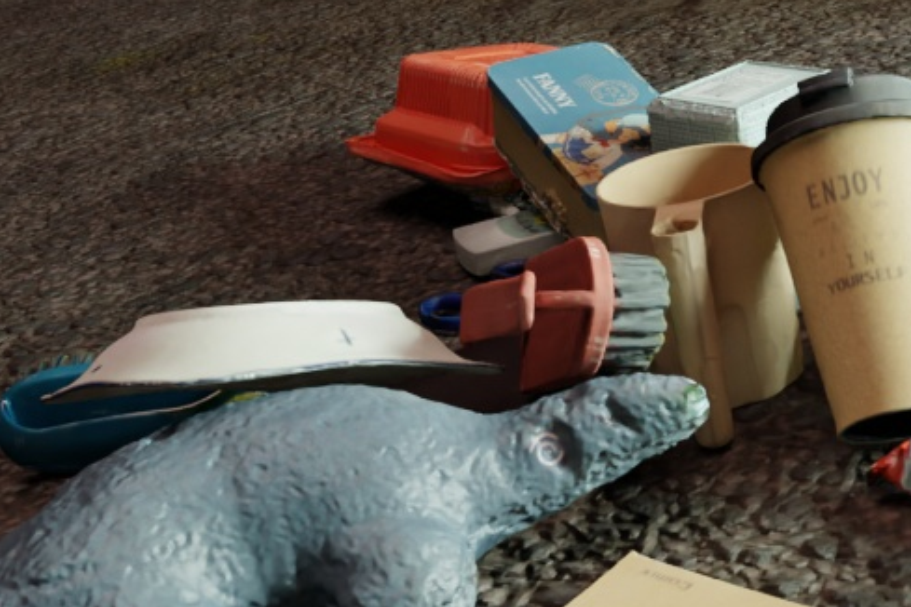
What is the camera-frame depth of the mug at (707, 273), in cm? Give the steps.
Opposite edges: (638, 158), (728, 442)
Physical size across the view ≈ 13.6 cm
Size in pixels = √((728 − 638)² + (442 − 158)²) = 298 px
Focal length ≈ 1710 px
Depth = focal length × physical size ÷ size in pixels = 1710 × 13.6 ÷ 298 = 78.0 cm
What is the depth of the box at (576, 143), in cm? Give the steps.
Opposite edges: (573, 44), (572, 236)
Physical size across the view ≈ 11.3 cm
Size in pixels = √((573 − 572)² + (236 − 44)²) = 192 px
Depth = focal length × physical size ÷ size in pixels = 1710 × 11.3 ÷ 192 = 100.6 cm
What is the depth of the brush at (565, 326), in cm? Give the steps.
Opposite edges: (459, 338), (668, 289)
Physical size across the view ≈ 9.2 cm
Size in pixels = √((668 − 459)² + (338 − 289)²) = 215 px
Depth = focal length × physical size ÷ size in pixels = 1710 × 9.2 ÷ 215 = 73.2 cm
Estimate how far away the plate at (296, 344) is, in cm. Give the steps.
Opposite edges: (50, 396), (489, 370)
Physical size across the view ≈ 18.9 cm
Size in pixels = √((489 − 50)² + (396 − 370)²) = 440 px
Depth = focal length × physical size ÷ size in pixels = 1710 × 18.9 ÷ 440 = 73.5 cm
